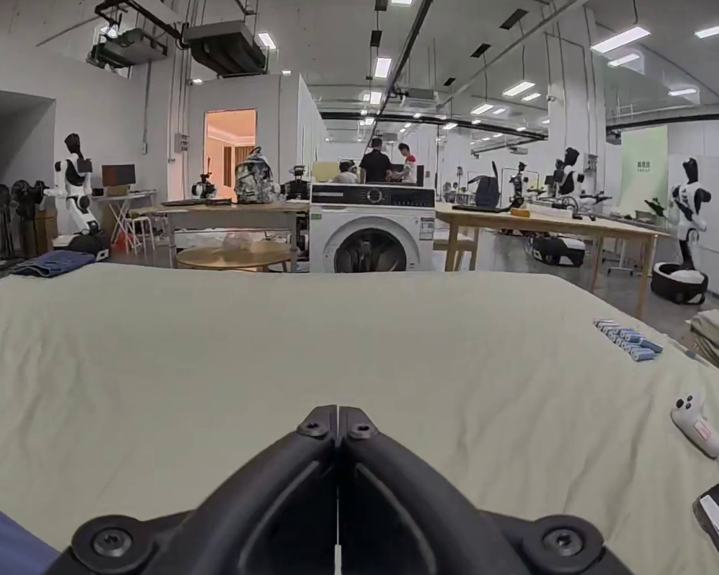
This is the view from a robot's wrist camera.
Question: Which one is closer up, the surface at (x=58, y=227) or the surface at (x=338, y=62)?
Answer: surface at (x=58, y=227)

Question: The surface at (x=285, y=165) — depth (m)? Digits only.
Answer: 5.93

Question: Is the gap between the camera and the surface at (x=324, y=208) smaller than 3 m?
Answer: yes

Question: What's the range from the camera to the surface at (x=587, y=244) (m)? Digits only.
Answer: 4.00

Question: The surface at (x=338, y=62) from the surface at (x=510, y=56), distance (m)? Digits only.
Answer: 4.62

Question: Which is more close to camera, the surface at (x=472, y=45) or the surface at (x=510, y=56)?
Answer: surface at (x=510, y=56)

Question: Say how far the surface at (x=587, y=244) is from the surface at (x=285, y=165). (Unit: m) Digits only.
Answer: 5.44

